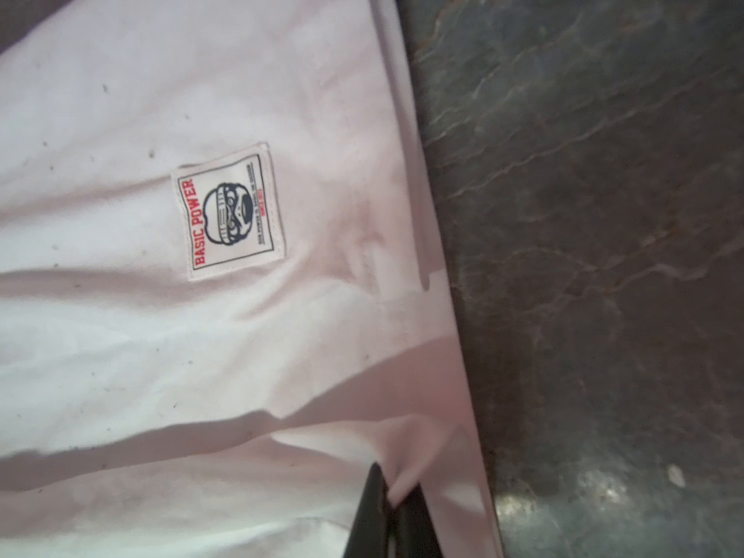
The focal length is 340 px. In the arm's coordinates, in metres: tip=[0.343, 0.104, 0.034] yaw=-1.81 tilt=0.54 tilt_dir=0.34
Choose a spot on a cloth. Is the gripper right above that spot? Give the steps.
Cloth: pixel (154, 422)
Where the gripper would land: (402, 445)
Error right in the image: about -0.092 m
Error up in the image: about 0.003 m
Image right, in the arm's axes = (cos(yaw), sin(yaw)) = (cos(-1.81), sin(-1.81)) = (-0.237, -0.972)
Image up, in the arm's axes = (-sin(yaw), cos(yaw)) = (0.972, -0.237)
Move = error right * image right + error up * image up = -0.092 * (-0.237, -0.972) + 0.003 * (0.972, -0.237) = (0.025, 0.089) m
Target = tip + move = (0.343, 0.104) + (0.025, 0.089) = (0.368, 0.193) m
Length of the move = sqrt(0.025^2 + 0.089^2) = 0.092 m
Lined up (within 0.02 m)? 0.092 >= 0.02, so no
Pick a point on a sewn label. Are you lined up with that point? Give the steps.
Sewn label: pixel (227, 190)
Where the gripper would land: (402, 445)
Error right in the image: about -0.058 m
Error up in the image: about 0.084 m
Image right, in the arm's axes = (cos(yaw), sin(yaw)) = (cos(-1.81), sin(-1.81)) = (-0.237, -0.972)
Image up, in the arm's axes = (-sin(yaw), cos(yaw)) = (0.972, -0.237)
Move = error right * image right + error up * image up = -0.058 * (-0.237, -0.972) + 0.084 * (0.972, -0.237) = (0.095, 0.036) m
Target = tip + move = (0.343, 0.104) + (0.095, 0.036) = (0.438, 0.140) m
Length of the move = sqrt(0.095^2 + 0.036^2) = 0.102 m
Lined up (within 0.02 m)? 0.102 >= 0.02, so no
